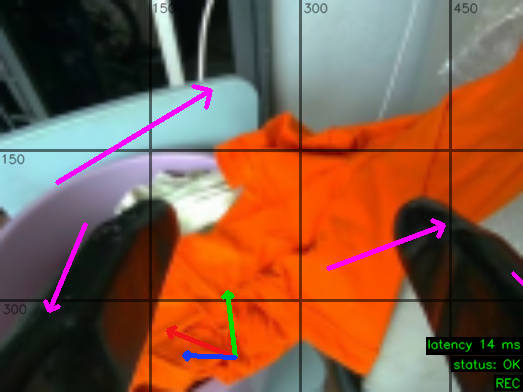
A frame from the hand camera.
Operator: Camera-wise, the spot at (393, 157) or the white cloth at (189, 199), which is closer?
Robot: Pretty sure it's the spot at (393, 157).
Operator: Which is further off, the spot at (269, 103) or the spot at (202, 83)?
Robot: It's the spot at (269, 103).
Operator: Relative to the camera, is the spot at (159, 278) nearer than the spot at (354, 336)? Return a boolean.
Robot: true
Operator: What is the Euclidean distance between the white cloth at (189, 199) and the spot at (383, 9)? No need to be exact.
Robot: roughly 61cm
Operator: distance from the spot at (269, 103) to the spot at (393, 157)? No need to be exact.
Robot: Approximately 69cm.
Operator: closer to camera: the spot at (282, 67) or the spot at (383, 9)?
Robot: The spot at (383, 9) is closer.
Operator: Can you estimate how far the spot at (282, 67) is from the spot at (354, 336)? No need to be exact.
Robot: Straight line: 74cm.
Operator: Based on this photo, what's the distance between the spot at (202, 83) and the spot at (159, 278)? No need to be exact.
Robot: I'd say 43cm.
